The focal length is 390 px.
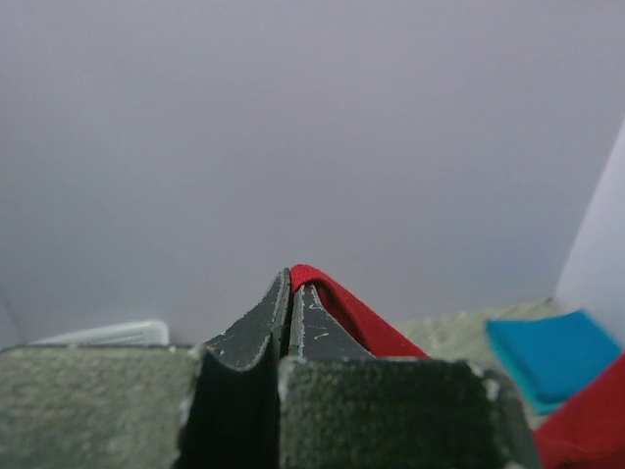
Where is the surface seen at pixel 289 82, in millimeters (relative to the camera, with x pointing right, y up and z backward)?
(-35, 236, -597)

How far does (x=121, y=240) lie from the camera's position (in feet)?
2.163

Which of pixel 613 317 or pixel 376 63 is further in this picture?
pixel 613 317

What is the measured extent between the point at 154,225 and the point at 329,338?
63.8cm

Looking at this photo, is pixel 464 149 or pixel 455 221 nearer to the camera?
pixel 464 149

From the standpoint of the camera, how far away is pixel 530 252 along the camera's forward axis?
2.937 ft

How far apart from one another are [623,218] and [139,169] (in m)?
0.927

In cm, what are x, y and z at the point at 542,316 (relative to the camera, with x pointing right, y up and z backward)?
(57.2, -20.4, -94.8)

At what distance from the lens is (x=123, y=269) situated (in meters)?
0.685

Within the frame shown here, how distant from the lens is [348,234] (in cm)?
75.9

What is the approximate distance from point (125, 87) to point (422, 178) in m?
0.525

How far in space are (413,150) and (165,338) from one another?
59.5 cm

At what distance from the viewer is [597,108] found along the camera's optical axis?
74.4 cm

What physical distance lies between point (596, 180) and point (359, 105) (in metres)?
0.581

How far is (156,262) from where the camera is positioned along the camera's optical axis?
0.694 metres

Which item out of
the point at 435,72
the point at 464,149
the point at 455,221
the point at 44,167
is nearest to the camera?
the point at 44,167

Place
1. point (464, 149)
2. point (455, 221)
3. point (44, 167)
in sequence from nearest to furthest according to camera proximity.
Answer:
point (44, 167) < point (464, 149) < point (455, 221)

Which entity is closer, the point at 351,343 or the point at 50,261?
the point at 351,343

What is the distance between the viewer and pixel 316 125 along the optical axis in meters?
0.639

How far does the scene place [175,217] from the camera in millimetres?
661

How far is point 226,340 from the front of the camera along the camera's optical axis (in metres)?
0.082

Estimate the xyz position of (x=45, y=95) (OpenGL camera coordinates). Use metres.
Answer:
(-0.374, 0.194, -0.532)

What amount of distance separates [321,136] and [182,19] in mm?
267
